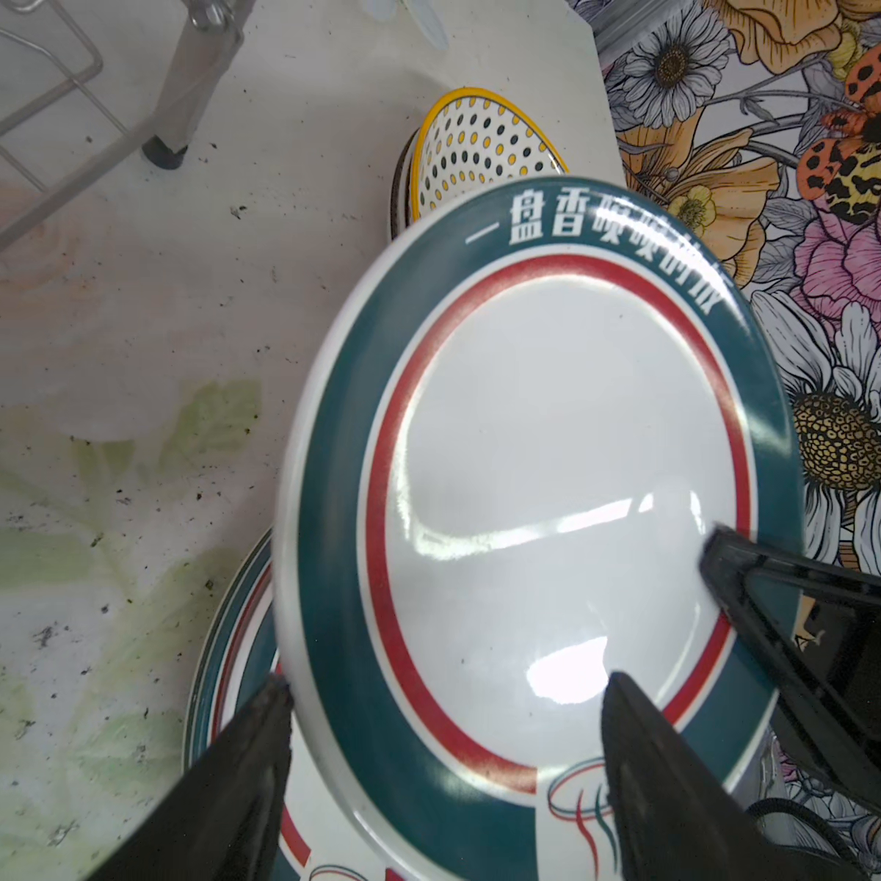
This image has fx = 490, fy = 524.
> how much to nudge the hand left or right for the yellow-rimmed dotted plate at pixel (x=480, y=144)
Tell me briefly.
Estimate: 1.8 centimetres to the right.
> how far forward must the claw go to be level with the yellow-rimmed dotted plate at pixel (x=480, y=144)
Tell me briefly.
About 29.7 centimetres.
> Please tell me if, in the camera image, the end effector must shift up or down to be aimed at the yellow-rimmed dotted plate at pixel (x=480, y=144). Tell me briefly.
Needs to go up.
